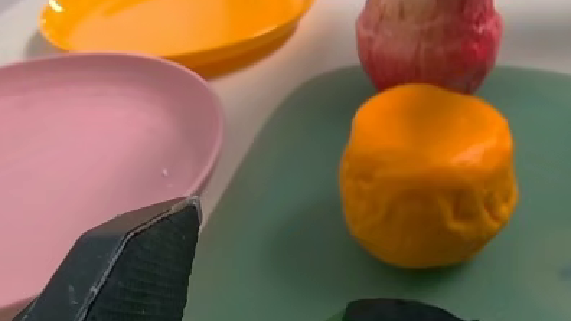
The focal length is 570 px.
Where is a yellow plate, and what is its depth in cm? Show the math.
Position in the image: (182, 3)
Edges: (41, 12), (306, 12)
Span in pixels = 306 - 41 = 265 px
Real span ~ 19.2 cm
Distance = focal length * real span / span in pixels = 570 * 19.2 / 265 = 41.3 cm
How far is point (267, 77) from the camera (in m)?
0.348
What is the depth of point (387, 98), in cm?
21.7
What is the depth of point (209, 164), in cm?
24.3
